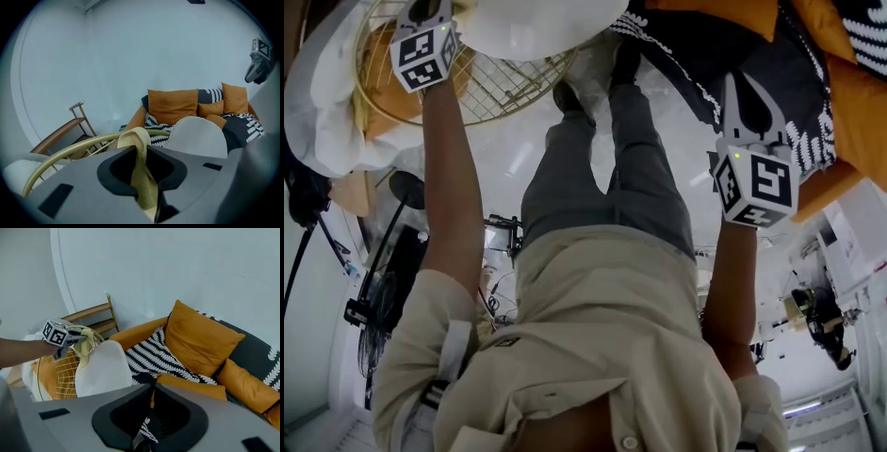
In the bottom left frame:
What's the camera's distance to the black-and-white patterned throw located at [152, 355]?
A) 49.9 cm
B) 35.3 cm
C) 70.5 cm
C) 70.5 cm
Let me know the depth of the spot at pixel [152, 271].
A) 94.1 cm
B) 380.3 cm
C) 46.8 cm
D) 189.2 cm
A) 94.1 cm
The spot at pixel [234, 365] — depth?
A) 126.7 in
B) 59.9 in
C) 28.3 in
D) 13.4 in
D) 13.4 in
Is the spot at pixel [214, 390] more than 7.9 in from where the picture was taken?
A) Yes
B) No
A) Yes
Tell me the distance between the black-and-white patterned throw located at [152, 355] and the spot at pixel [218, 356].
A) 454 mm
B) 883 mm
A) 454 mm
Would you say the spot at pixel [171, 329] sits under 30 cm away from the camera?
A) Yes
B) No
B) No
